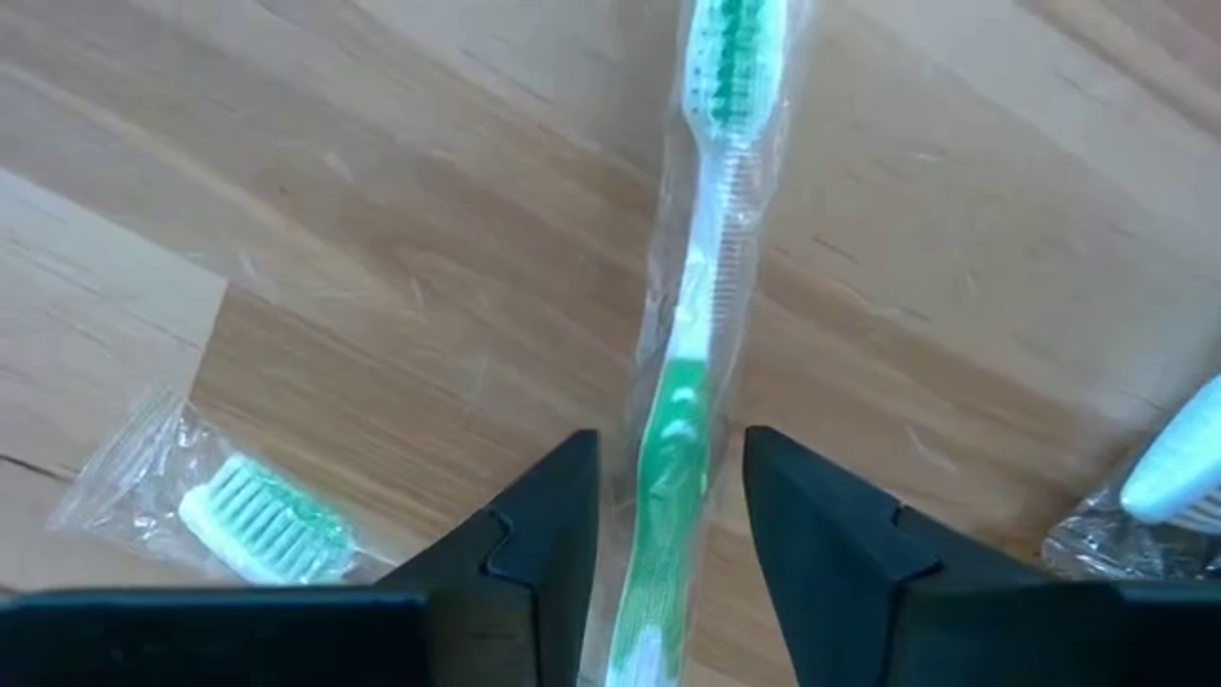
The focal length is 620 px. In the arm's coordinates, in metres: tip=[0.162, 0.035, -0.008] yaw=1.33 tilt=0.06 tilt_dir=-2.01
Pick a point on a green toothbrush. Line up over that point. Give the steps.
Green toothbrush: pixel (735, 41)
Spot straight below the gripper: (682, 429)
Offset right in the image ~ 0.006 m
Offset up in the image ~ 0.066 m
Image right, in the arm's axes = (cos(yaw), sin(yaw)) = (cos(1.33), sin(1.33)) = (0.238, 0.971)
Image up, in the arm's axes = (-sin(yaw), cos(yaw)) = (-0.971, 0.238)
Move = offset right * image right + offset up * image up = 0.006 * (0.238, 0.971) + 0.066 * (-0.971, 0.238) = (-0.063, 0.022) m
Goal = tip + move = (0.162, 0.035) + (-0.063, 0.022) = (0.099, 0.057) m
Distance to move = sqrt((-0.063)**2 + 0.022**2) = 0.067 m
Lined up before the move (within 0.02 m)? 0.067 >= 0.02, so no
